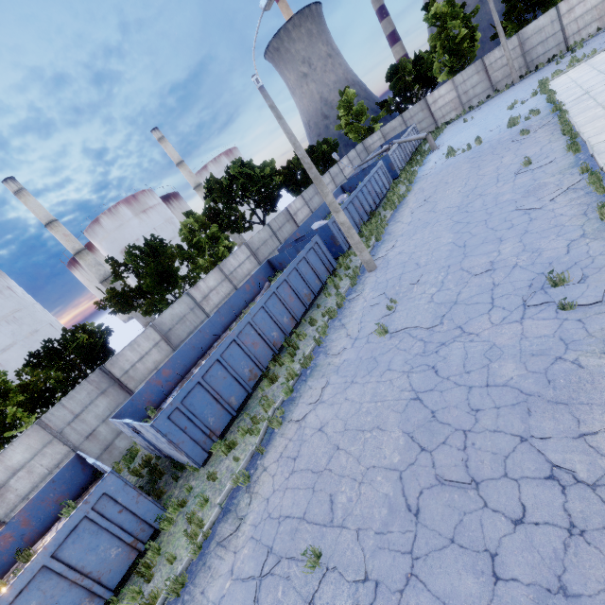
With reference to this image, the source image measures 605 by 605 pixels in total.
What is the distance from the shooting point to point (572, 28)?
1040 inches

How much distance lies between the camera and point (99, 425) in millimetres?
13492

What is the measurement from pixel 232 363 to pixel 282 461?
421 cm

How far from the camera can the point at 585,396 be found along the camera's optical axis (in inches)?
193

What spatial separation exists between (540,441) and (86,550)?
388 inches

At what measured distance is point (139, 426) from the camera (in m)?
9.45

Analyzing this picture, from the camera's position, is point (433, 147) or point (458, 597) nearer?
point (458, 597)

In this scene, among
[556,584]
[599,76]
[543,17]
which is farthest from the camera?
[543,17]

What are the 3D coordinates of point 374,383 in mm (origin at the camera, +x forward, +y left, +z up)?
(8039, -1922, -2148)

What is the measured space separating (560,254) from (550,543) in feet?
22.2

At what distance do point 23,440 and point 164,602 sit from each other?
9.49 m

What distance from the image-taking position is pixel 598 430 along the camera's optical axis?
446cm

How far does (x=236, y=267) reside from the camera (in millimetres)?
20766

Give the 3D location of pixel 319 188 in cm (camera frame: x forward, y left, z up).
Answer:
(1257, -73, 473)

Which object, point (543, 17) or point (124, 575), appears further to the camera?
point (543, 17)

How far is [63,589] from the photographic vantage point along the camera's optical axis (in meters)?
6.73

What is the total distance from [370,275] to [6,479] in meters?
16.2

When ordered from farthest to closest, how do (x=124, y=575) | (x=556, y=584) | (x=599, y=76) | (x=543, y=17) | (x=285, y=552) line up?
(x=543, y=17)
(x=599, y=76)
(x=124, y=575)
(x=285, y=552)
(x=556, y=584)

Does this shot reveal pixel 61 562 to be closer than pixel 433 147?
Yes

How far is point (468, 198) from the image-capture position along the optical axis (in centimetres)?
1414

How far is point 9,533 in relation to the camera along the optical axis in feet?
30.0

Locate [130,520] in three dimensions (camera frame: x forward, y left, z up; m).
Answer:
(7.85, 4.45, -5.65)

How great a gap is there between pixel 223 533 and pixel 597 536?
676 cm
